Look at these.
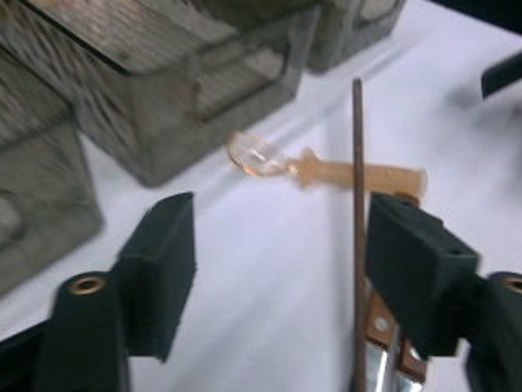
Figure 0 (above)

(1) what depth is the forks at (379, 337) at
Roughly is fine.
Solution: 16cm
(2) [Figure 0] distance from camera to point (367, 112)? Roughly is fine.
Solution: 29cm
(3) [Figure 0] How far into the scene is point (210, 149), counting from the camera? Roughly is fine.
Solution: 23cm
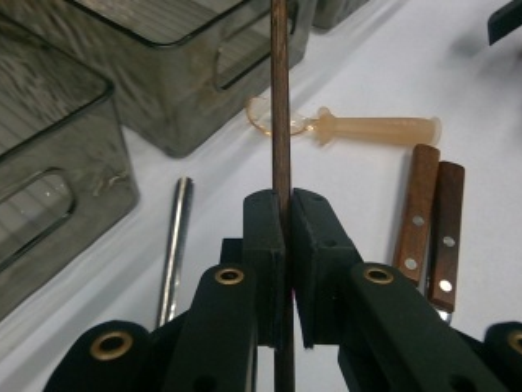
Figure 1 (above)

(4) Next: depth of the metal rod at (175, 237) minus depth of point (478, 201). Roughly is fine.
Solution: -4cm
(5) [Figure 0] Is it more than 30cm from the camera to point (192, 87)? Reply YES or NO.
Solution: NO
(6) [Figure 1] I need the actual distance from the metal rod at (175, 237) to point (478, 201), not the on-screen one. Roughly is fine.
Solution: 19cm
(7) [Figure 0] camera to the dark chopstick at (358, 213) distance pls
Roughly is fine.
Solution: 21cm
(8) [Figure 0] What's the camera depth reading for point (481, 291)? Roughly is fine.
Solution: 7cm
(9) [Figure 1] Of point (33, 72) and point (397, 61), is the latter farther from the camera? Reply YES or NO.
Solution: YES
